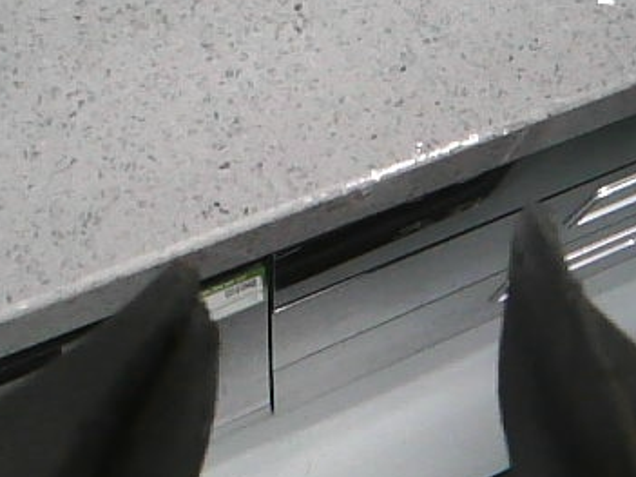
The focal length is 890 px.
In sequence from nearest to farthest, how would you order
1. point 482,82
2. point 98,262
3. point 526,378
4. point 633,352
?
point 633,352, point 526,378, point 98,262, point 482,82

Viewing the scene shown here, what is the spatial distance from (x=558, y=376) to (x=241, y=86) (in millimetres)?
193

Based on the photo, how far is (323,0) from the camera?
28.6cm

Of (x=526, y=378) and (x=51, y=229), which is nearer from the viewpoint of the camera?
(x=526, y=378)

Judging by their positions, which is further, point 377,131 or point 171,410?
point 377,131

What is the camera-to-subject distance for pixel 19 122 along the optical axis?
0.269 metres

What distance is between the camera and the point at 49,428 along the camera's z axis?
83 millimetres

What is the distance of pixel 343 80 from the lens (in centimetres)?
27.8

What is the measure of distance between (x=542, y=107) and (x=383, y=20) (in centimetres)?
5.9

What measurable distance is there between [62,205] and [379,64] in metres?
0.105

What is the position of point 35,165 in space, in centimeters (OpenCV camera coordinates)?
(-8.2, -2.2, 26.6)

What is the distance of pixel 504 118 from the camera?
0.277 m

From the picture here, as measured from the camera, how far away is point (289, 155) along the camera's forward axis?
270 mm

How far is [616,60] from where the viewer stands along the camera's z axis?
0.284 meters

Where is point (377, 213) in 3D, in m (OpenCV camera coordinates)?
(0.020, -0.008, 0.294)

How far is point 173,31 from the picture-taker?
28.0 cm

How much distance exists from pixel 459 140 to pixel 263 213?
65 mm

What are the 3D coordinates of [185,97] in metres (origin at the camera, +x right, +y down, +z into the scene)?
(-0.041, -0.044, 0.274)

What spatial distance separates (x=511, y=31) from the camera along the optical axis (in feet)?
0.937

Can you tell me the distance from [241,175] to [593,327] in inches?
7.14

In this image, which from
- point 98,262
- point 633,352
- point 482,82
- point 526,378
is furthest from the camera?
point 482,82

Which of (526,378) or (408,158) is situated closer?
(526,378)

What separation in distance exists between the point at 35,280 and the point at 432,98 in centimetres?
12.8
